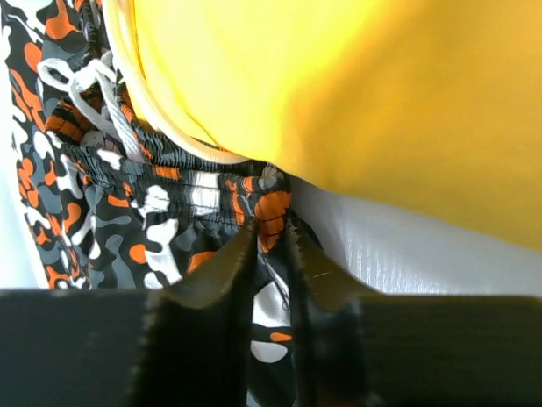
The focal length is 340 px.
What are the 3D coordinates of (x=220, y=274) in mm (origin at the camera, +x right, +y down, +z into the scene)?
(-13, 19, 88)

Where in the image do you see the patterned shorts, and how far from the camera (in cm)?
(163, 221), 15.6 cm

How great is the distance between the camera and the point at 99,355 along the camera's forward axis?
0.034 metres

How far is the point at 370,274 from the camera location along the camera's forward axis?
0.459 ft

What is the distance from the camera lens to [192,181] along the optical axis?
0.461 feet

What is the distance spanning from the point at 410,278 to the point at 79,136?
188 millimetres

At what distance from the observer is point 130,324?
35 millimetres

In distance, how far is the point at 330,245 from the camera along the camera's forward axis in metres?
0.149

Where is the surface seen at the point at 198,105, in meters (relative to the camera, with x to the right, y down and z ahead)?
(-0.026, -0.036, 0.123)

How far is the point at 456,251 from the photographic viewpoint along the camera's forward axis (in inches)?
4.56

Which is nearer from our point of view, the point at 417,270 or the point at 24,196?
the point at 417,270

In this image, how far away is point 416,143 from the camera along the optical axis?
10.2cm

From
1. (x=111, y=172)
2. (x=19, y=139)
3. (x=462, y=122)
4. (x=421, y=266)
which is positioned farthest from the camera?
(x=19, y=139)

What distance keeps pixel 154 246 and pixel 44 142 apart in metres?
0.241

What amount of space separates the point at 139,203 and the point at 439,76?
0.440 ft

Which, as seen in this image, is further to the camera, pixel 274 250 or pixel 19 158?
pixel 19 158

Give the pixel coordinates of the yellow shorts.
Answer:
[338, 82]

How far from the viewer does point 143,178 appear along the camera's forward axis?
15.3 cm

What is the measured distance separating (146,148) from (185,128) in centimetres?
3.2
